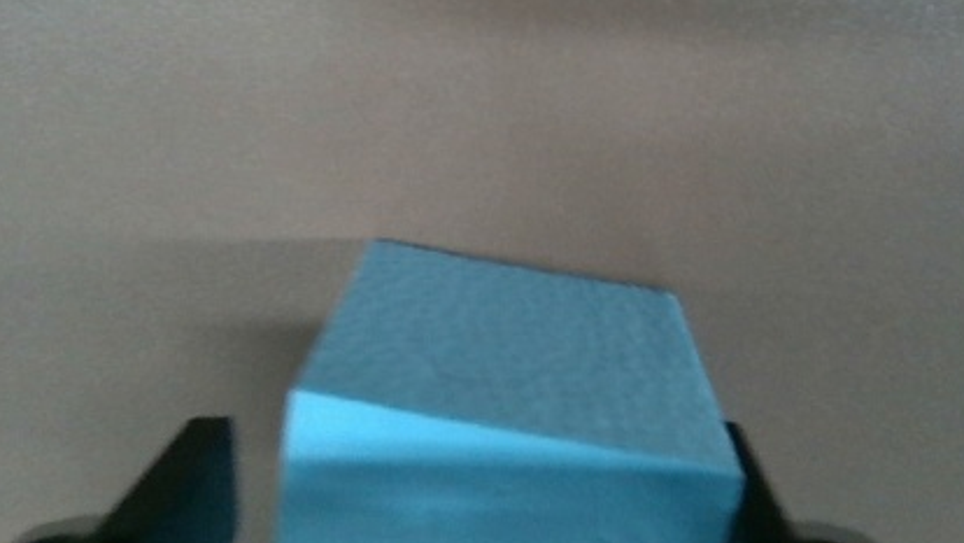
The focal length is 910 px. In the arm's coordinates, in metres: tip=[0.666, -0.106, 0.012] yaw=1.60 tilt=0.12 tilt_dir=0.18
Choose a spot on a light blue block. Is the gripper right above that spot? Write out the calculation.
Light blue block: pixel (508, 497)
Going straight down, the gripper lands at: (462, 481)
Gap right in the image ~ 0.008 m
Gap up in the image ~ 0.024 m
Image right, in the arm's axes = (cos(yaw), sin(yaw)) = (cos(1.60), sin(1.60)) = (-0.029, 1.000)
Image up, in the arm's axes = (-sin(yaw), cos(yaw)) = (-1.000, -0.029)
Move = gap right * image right + gap up * image up = 0.008 * (-0.029, 1.000) + 0.024 * (-1.000, -0.029) = (-0.024, 0.007) m
Target = tip + move = (0.666, -0.106) + (-0.024, 0.007) = (0.642, -0.099) m
Distance to move = sqrt((-0.024)**2 + 0.007**2) = 0.025 m
Lined up (within 0.02 m)? 0.025 >= 0.02, so no
